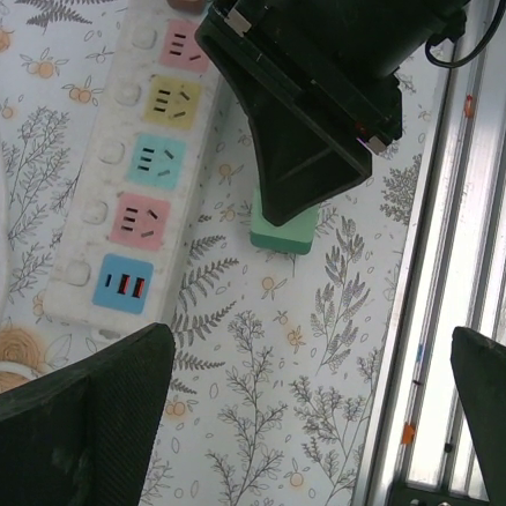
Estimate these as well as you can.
1. Given a 6 centimetres finger opening, is the blue USB outlet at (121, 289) narrow enough? Reply YES or NO.
YES
2. Which horizontal direction must the power strip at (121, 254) itself travel to be centred in the picture?
Right
